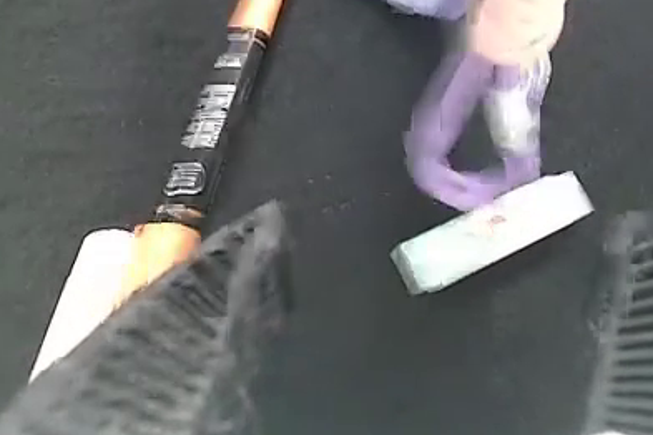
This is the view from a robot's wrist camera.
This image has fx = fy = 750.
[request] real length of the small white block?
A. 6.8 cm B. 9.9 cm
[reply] A.
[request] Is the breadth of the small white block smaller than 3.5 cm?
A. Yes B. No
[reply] A.
